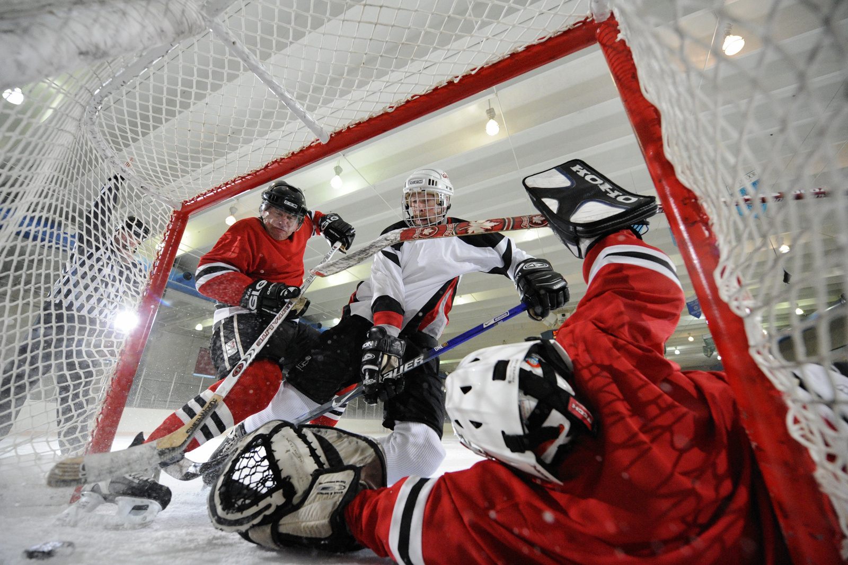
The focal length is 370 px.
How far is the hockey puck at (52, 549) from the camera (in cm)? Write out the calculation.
Opposite edges: (25, 555), (74, 543)
Actual span ≈ 7.9 cm
Span in the image = √((74 - 25)² + (555 - 543)²) = 50 px
Depth = focal length × actual span / span in the image = 370 × 7.9 / 50 = 58.5 cm
